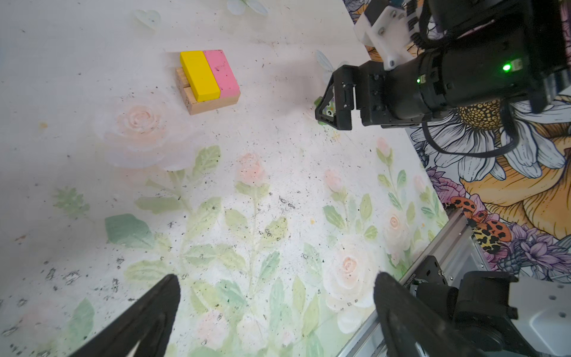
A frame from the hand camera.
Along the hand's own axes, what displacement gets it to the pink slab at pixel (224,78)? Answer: In the tool frame, the offset from the fingertips to the pink slab at pixel (224,78) is 7.0 centimetres to the left, 7.1 centimetres up and 23.9 centimetres forward.
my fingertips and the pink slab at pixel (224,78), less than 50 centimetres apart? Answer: yes
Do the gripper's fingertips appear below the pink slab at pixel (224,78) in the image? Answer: Yes.
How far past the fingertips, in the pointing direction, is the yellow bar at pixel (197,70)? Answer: 22.9 centimetres from the fingertips.
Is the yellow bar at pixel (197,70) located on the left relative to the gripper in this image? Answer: yes
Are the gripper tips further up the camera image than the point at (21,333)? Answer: Yes.
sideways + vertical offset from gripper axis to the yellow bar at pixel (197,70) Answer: It's 10.2 centimetres to the left and 8.1 centimetres up.
